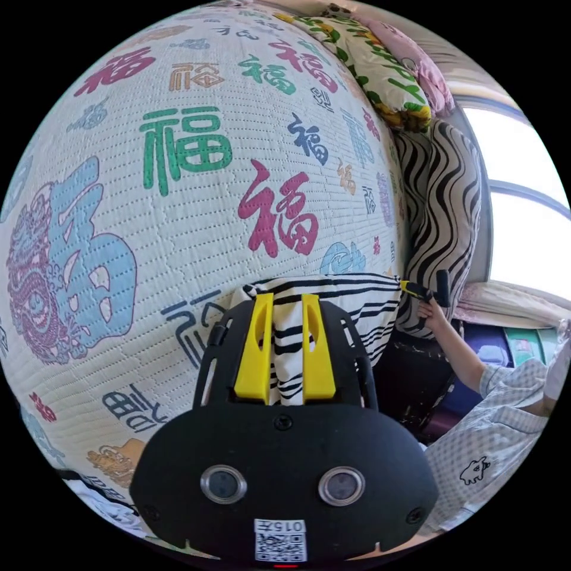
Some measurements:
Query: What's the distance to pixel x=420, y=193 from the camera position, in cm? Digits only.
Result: 56.4
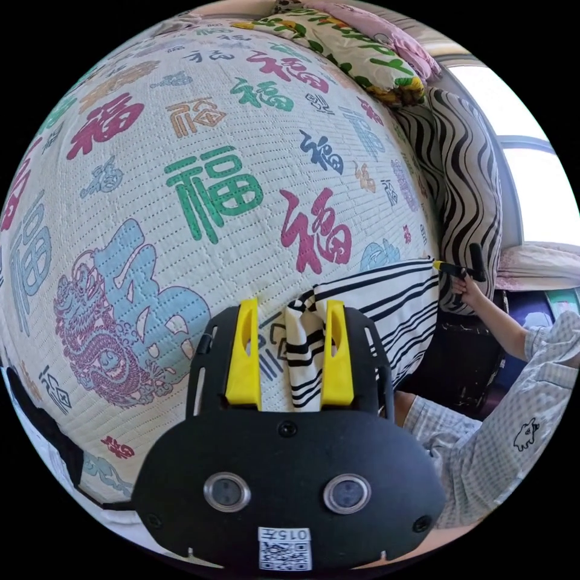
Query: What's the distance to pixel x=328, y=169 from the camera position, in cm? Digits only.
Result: 20.6
